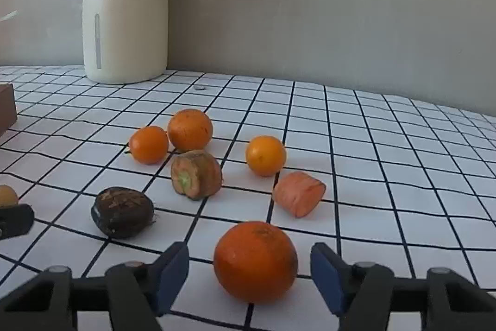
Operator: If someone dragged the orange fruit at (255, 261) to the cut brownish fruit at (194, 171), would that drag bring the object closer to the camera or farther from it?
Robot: Farther.
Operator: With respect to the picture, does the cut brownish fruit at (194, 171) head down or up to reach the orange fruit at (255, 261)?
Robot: Down.
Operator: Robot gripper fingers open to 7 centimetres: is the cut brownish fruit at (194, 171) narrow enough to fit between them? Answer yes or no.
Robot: Yes.
